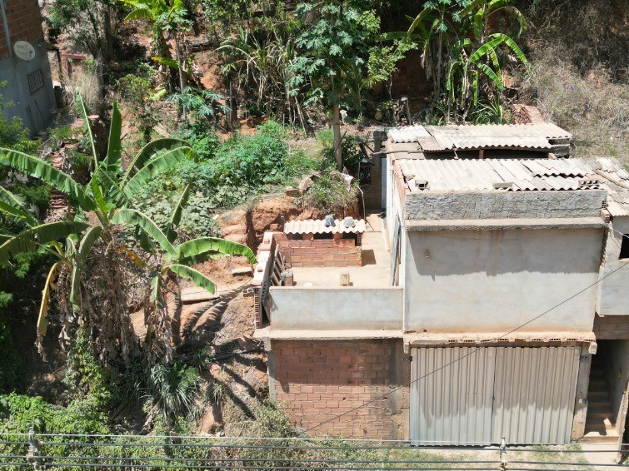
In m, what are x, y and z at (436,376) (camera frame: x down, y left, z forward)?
(2.40, -2.08, 12.04)

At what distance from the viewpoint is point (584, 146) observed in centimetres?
1828

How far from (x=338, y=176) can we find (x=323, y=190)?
0.60 meters

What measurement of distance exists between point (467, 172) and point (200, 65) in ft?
35.7

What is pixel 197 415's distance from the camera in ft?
41.2

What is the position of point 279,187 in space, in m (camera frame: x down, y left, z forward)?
(-1.07, 0.76, 15.92)

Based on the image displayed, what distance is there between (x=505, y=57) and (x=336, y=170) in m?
6.93

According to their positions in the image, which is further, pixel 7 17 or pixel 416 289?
pixel 7 17

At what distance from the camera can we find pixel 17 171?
12.9 metres

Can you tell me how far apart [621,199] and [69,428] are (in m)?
9.63

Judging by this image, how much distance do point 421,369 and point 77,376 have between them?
229 inches

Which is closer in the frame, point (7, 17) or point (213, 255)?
point (213, 255)

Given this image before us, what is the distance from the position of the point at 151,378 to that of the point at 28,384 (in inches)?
92.1

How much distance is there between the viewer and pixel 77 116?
1922cm

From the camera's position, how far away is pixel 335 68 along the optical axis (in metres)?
16.1

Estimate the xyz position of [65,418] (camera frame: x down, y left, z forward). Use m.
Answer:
(2.99, 4.04, 12.07)

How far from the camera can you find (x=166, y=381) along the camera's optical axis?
12577 millimetres

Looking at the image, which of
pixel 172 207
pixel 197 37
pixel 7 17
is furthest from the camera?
pixel 197 37

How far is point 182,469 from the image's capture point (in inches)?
467

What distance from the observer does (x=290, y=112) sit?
1923 cm

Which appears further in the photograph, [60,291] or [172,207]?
[172,207]

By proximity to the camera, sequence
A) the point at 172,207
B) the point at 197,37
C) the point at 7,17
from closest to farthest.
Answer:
the point at 172,207
the point at 7,17
the point at 197,37

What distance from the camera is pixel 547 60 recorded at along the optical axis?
20.4 m
